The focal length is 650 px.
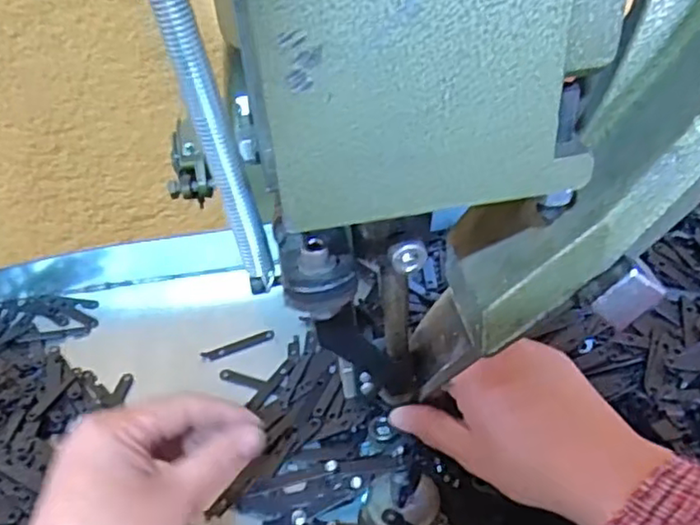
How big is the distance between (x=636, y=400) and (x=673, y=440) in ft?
0.094

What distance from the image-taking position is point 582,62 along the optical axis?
17.5cm

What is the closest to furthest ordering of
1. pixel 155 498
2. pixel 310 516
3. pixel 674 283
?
pixel 155 498
pixel 310 516
pixel 674 283

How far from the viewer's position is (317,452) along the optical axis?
1.315ft

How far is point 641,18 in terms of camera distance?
0.651 feet

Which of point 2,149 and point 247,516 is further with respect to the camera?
point 2,149

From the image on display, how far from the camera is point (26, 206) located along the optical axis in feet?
4.251

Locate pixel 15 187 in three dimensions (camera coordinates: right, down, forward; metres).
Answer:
(-0.652, -0.147, 1.274)

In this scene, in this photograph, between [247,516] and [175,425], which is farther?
[247,516]

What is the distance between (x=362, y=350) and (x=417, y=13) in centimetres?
16.4

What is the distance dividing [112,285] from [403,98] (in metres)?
0.429

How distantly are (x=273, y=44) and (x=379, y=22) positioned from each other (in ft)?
0.086

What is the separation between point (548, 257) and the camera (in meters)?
0.220

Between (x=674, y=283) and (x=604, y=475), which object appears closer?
(x=604, y=475)

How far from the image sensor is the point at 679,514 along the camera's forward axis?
0.272 m

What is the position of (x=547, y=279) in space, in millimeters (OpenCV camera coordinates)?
(67, 6, 223)

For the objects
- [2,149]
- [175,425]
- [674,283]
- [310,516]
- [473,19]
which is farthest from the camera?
[2,149]

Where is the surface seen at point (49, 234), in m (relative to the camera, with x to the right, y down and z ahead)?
(-0.616, -0.056, 1.339)

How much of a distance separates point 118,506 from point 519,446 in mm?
181

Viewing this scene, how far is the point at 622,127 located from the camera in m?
0.212

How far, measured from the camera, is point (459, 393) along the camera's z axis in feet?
1.094

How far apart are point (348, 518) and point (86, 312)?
279 mm

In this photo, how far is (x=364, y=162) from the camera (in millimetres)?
182
